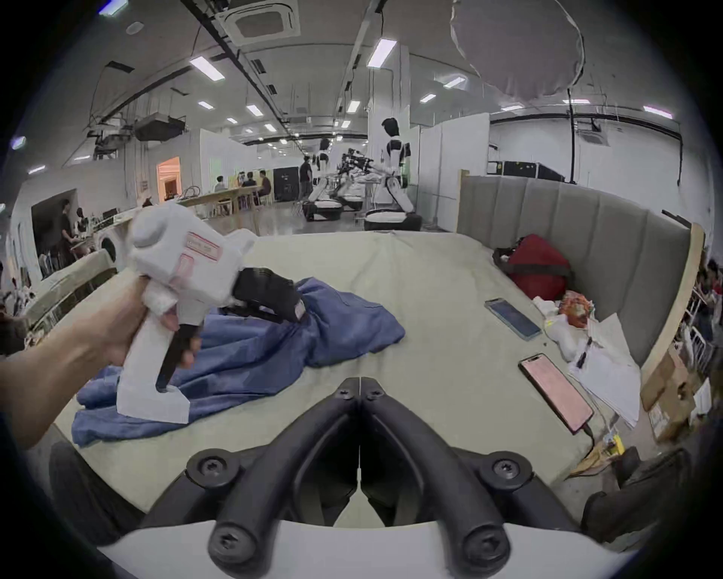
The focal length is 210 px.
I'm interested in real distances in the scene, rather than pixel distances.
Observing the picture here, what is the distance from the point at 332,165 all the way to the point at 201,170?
466.3cm

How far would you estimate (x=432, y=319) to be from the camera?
1.354 feet

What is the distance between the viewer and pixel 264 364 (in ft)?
0.91

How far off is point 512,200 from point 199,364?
1049 mm

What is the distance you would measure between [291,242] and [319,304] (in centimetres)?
69.3

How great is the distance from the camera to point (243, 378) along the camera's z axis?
0.841 ft

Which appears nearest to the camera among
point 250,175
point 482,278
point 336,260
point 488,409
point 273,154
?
point 488,409

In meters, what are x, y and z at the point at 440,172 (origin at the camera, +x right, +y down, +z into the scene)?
(1.231, -1.838, 2.873)

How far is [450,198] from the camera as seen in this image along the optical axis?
9.164 ft

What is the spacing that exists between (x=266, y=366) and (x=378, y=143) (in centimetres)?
608.0

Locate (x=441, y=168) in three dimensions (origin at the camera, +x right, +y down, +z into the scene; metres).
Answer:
(1.234, -1.878, 2.831)

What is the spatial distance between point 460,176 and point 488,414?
119.5cm

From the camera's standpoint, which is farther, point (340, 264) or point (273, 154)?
point (273, 154)

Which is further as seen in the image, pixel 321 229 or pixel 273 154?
pixel 273 154

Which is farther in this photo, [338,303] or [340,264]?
[340,264]

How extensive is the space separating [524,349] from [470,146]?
2884 millimetres

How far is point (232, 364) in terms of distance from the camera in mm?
265

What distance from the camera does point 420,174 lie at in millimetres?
3464

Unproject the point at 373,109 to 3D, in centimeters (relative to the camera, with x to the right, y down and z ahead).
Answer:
(32.4, -479.4, 436.6)

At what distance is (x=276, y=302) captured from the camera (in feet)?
0.74

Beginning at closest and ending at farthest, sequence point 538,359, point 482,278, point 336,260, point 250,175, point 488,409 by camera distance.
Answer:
1. point 488,409
2. point 538,359
3. point 482,278
4. point 336,260
5. point 250,175

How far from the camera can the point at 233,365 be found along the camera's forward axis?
0.27 meters

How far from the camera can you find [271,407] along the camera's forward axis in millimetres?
232
